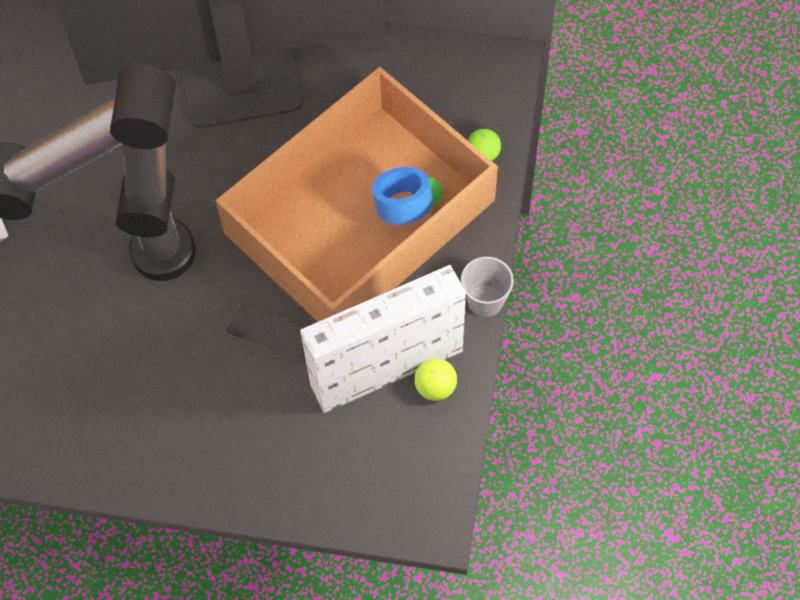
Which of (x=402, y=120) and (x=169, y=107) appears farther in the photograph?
(x=402, y=120)

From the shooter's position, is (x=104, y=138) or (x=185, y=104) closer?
(x=104, y=138)

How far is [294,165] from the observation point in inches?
105.67

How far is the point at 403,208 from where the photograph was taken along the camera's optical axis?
2.561 metres

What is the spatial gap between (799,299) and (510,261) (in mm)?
1016

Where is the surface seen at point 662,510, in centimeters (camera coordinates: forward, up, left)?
(314.9, -45.2, -56.3)

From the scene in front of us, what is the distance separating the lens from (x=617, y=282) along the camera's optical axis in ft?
11.124

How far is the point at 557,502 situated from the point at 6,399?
1222 millimetres

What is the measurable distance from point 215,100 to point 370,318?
68.3 centimetres

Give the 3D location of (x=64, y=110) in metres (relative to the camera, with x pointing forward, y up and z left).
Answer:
(2.805, 0.362, 0.641)

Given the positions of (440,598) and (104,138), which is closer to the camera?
(104,138)

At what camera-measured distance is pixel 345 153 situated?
108.18 inches

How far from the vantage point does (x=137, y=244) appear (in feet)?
8.642

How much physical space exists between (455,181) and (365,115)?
21.5cm

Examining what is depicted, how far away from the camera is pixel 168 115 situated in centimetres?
221.3

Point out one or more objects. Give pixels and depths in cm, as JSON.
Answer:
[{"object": "box", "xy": [384, 338], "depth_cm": 237.0}, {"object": "cup", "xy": [486, 285], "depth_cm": 262.0}]

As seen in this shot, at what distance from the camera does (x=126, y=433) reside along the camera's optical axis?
2.513m

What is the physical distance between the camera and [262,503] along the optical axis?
8.049 feet
